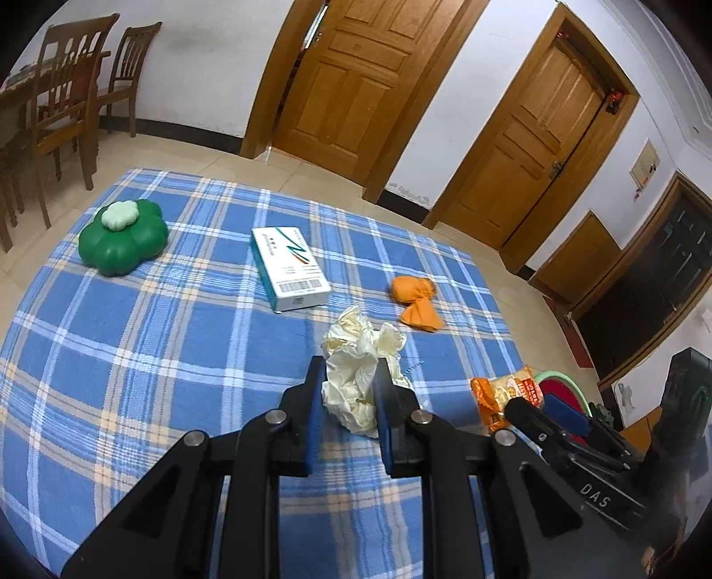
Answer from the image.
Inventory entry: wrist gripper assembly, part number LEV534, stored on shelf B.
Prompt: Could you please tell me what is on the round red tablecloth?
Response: The tablecloth is actually blue plaid, not red.

Prompt: How far back from the lens is the green flower-shaped container near (122, 240)?
Response: 16.5 centimetres.

Prompt: Does the gap between the lens and the blue plaid tablecloth near (155, 355) exceed 7.2 centimetres? Return a boolean.
Response: True

Prompt: Report the point-to-point distance between the orange crumpled wrapper near (417, 300) and the green flower-shaped container near (122, 240).
Response: 28.6 centimetres.

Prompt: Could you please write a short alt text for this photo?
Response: A black robotic gripper reaches over a table holding several small household items in a tiled room.

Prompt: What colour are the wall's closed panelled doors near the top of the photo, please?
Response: The panelled doors are brown.

Prompt: What's the distance from my viewpoint to the crumpled cream tissue near (356, 355)?
Response: 10.9 centimetres.

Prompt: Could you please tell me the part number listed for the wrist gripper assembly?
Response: LEV534

